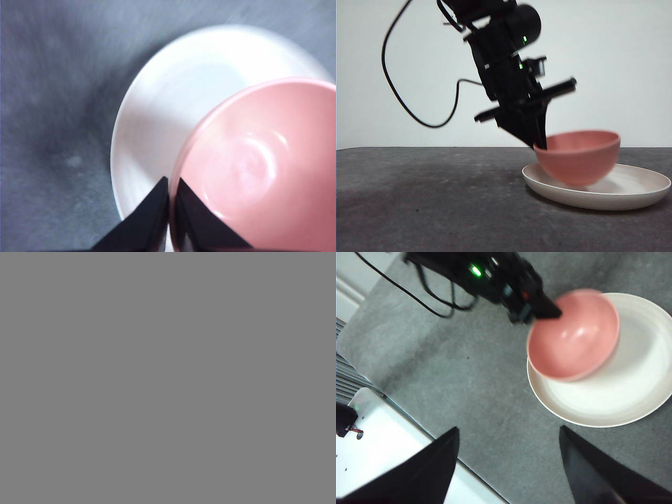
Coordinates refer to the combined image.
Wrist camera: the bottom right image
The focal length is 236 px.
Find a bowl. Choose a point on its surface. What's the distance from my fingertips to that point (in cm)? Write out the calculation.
Where the fingertips would meet: pixel (510, 434), depth ≈ 12.3 cm
Bowl: pixel (573, 337), depth ≈ 33.9 cm
Forward = object depth − fingertip depth = 33.9 − 12.3 = 21.6 cm
Right of the fingertips ≈ 9.2 cm
Down from the fingertips ≈ -8.8 cm
Total distance = √(forward² + right² + down²) = √(21.6² + 9.2² + (-8.8)²) = 25.1 cm
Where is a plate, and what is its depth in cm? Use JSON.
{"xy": [630, 389], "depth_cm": 31.3}
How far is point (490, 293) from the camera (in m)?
0.278
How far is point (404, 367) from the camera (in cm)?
52.7
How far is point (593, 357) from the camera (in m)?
0.315
